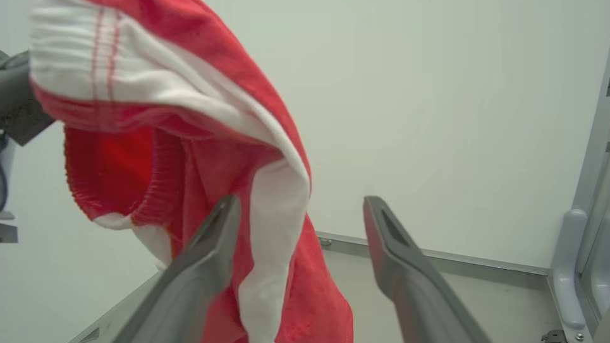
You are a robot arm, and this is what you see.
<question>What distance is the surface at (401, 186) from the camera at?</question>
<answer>Around 30.3 in</answer>
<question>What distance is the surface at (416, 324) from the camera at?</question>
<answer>Around 2.7 in</answer>
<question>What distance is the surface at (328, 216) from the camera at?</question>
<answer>Around 35.0 in</answer>
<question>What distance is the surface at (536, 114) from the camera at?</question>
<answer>Around 23.9 in</answer>
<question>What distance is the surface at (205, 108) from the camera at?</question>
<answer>Around 3.4 in</answer>
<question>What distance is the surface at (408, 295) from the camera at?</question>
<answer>Around 2.9 in</answer>
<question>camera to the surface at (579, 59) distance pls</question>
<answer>Around 21.8 in</answer>
